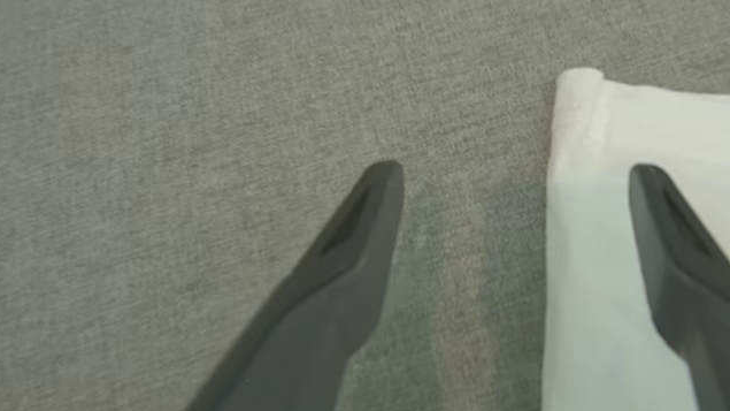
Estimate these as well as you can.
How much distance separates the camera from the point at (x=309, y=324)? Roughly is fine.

8 cm

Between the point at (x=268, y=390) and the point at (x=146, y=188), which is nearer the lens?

the point at (x=268, y=390)

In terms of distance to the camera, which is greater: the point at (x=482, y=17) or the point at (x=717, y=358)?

the point at (x=482, y=17)

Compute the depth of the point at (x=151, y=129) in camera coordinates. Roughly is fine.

16 cm

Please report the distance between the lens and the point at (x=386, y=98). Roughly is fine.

15 cm

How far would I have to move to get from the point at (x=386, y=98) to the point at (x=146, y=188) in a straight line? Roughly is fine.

6 cm

